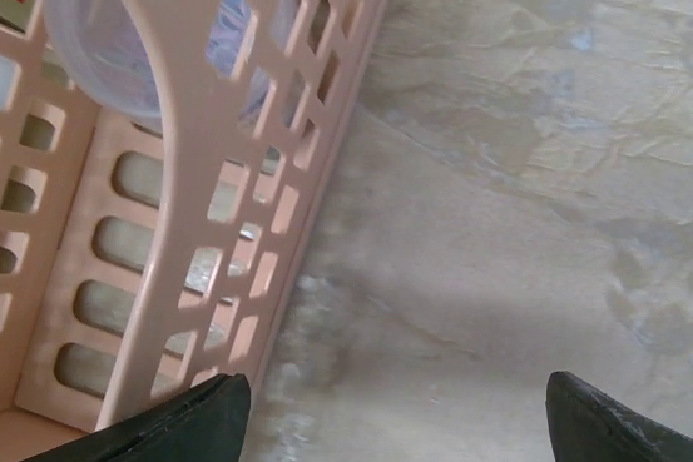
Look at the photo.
What's the approach distance from the fingertips to the organizer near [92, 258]? No need to be exact. 61 mm
Sideways adjustment for the organizer? No need to be exact. 114 mm left
